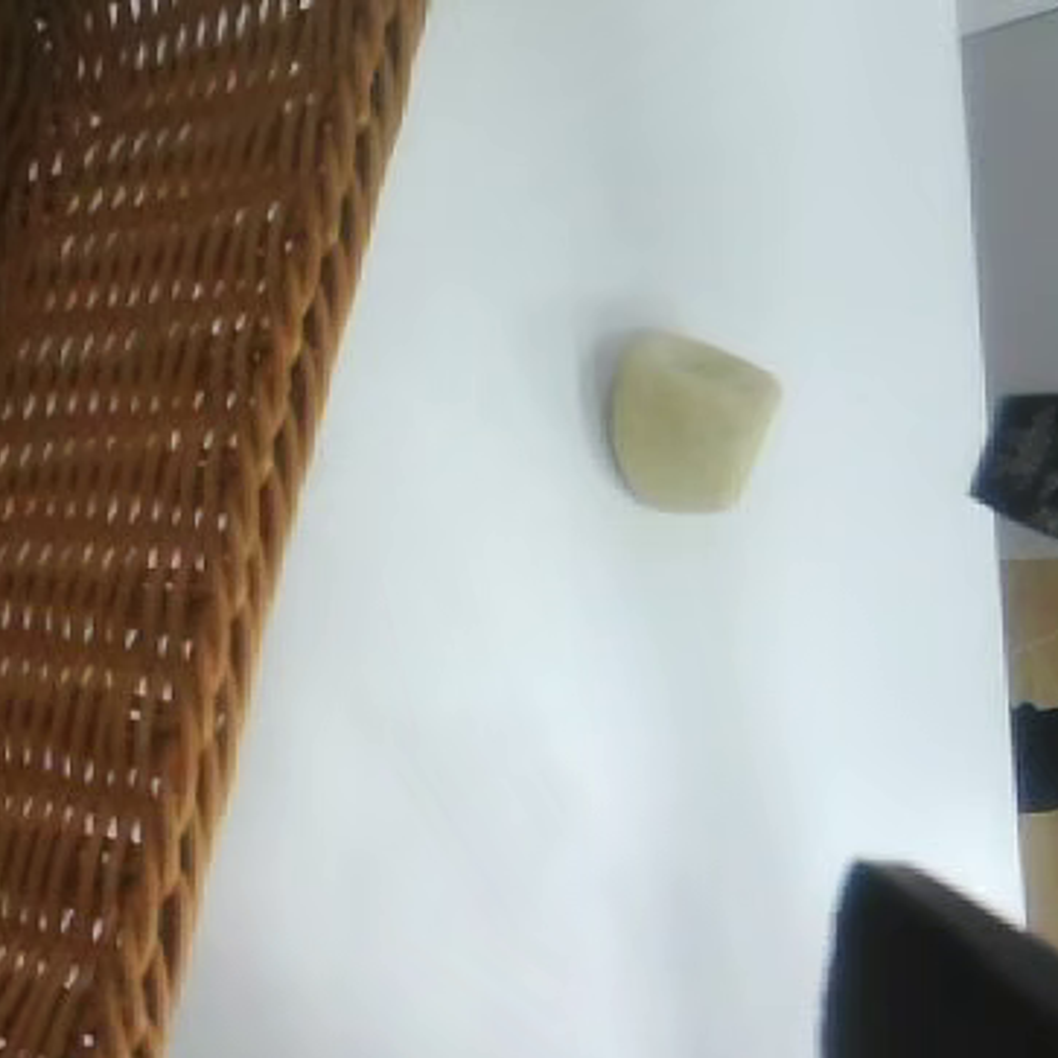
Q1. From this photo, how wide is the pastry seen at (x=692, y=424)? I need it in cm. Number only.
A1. 5.2

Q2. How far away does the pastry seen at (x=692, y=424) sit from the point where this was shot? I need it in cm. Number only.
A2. 47.8

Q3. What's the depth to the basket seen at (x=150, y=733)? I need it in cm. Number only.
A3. 24.9

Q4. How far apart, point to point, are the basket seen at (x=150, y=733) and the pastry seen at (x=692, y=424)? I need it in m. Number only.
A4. 0.279

